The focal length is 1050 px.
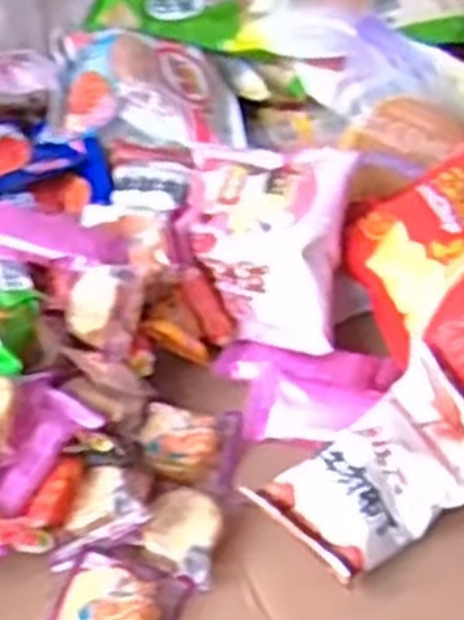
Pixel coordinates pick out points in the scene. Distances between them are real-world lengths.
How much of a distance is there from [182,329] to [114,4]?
267 mm

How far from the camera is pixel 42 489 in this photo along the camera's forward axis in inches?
20.07

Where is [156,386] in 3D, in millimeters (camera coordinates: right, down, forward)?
(-43, 44, 606)

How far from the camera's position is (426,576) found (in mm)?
501

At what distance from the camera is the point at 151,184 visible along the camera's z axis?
0.684 m

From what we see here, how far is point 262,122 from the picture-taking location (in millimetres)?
736

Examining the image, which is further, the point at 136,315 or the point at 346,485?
the point at 136,315

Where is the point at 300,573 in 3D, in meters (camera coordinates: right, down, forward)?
(0.033, 0.128, 0.498)

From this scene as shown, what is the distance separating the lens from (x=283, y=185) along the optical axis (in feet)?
1.941

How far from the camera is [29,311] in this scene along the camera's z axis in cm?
56.2

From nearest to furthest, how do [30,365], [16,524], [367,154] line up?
1. [16,524]
2. [30,365]
3. [367,154]

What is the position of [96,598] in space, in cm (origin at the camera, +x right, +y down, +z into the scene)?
(-6.3, 13.3, 47.6)

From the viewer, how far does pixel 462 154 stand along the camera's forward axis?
63.3 cm

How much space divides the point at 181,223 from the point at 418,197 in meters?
0.136

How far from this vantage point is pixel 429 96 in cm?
66.0

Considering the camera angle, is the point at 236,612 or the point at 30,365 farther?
the point at 30,365

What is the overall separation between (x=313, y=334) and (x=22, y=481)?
178 millimetres

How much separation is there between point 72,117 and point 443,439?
1.028 ft

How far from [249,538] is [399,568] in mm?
76

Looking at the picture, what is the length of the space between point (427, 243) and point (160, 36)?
0.276 metres

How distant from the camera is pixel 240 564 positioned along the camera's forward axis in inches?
20.06

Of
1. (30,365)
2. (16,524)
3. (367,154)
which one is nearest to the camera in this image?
(16,524)

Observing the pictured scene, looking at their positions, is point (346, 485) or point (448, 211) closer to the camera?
point (346, 485)
